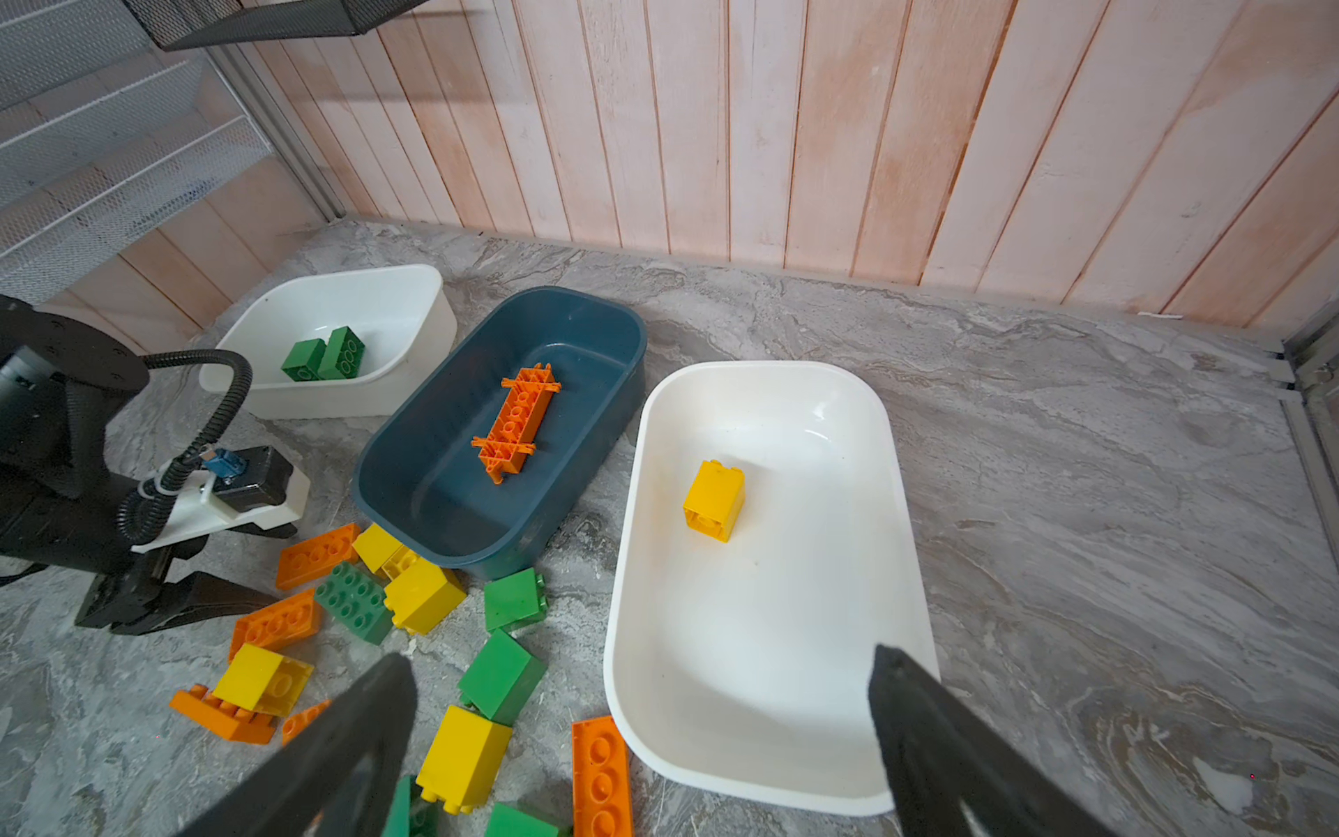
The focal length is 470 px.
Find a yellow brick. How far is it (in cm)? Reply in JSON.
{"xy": [425, 591], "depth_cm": 33.2}
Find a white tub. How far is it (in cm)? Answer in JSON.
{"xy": [750, 623], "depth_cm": 30.8}
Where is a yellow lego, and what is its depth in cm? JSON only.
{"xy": [467, 751], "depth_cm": 26.9}
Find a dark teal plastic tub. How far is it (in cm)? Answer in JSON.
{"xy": [481, 527], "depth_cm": 38.6}
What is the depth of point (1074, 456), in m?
0.34
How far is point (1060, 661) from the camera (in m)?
0.27
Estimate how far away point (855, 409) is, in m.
0.33
